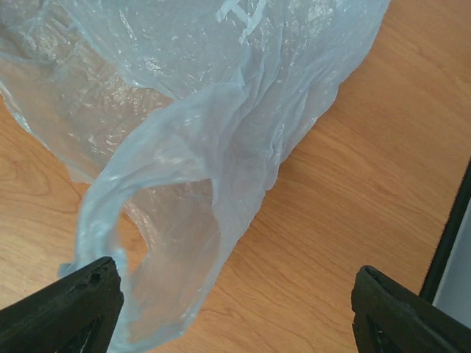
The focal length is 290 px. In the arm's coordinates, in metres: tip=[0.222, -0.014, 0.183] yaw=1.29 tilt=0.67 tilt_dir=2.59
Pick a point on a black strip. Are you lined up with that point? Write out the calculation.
Black strip: at (434, 276)
Spot straight below the gripper: (201, 240)
Gap right in the picture ≈ 0.260 m
Gap up in the picture ≈ -0.045 m
Picture right, in the arm's axes = (cos(yaw), sin(yaw)) = (cos(1.29), sin(1.29)) = (0.277, 0.961)
Picture up, in the arm's axes = (-sin(yaw), cos(yaw)) = (-0.961, 0.277)
Move = gap right · picture right + gap up · picture up = 0.260 · (0.277, 0.961) + (-0.045) · (-0.961, 0.277) = (0.115, 0.237) m
Goal = tip + move = (0.222, -0.014) + (0.115, 0.237) = (0.337, 0.223) m
Length of the move = √(0.115² + 0.237²) = 0.263 m
Lined up (within 0.02 m)? 0.263 ≥ 0.02, so no
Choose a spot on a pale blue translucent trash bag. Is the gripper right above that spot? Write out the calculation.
Pale blue translucent trash bag: at (249, 70)
Spot straight below the gripper: (201, 240)
Gap right in the picture ≈ 0.047 m
Gap up in the picture ≈ 0.173 m
Picture right, in the arm's axes = (cos(yaw), sin(yaw)) = (cos(1.29), sin(1.29)) = (0.277, 0.961)
Picture up, in the arm's axes = (-sin(yaw), cos(yaw)) = (-0.961, 0.277)
Move = gap right · picture right + gap up · picture up = 0.047 · (0.277, 0.961) + 0.173 · (-0.961, 0.277) = (-0.153, 0.093) m
Goal = tip + move = (0.222, -0.014) + (-0.153, 0.093) = (0.069, 0.079) m
Length of the move = √((-0.153)² + 0.093²) = 0.179 m
Lined up (within 0.02 m)? 0.179 ≥ 0.02, so no
